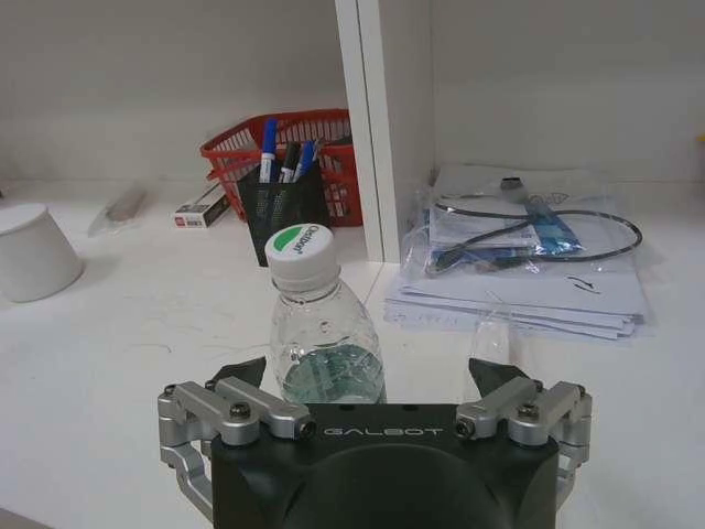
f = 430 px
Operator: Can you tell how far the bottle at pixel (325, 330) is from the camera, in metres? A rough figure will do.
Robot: 0.21 m
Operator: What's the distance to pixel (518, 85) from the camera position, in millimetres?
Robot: 569 mm
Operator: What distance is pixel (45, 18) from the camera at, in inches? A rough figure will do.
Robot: 29 in
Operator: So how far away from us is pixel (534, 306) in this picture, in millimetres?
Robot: 390 mm
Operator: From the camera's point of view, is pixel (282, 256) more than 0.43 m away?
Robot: no
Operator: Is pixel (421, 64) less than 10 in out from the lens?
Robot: no
